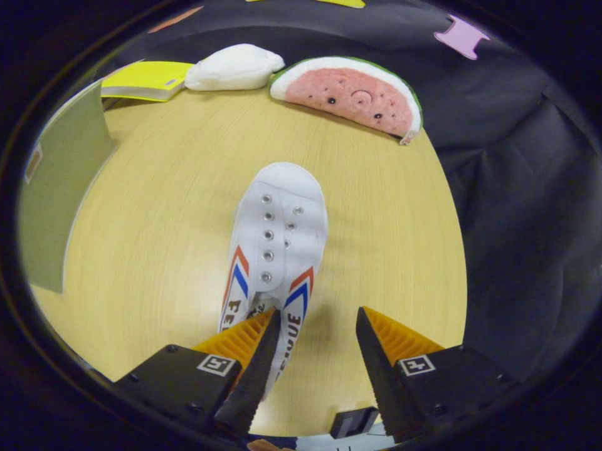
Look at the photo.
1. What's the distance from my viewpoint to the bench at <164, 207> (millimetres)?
It's about 185 mm away.
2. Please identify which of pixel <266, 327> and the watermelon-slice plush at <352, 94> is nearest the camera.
Pixel <266, 327> is in front.
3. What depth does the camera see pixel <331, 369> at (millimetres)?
Roughly 149 mm from the viewpoint.
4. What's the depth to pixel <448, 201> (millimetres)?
I'd say 323 mm.
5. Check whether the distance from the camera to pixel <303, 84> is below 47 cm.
yes
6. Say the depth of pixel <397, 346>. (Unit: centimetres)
Looks like 8.4 cm.
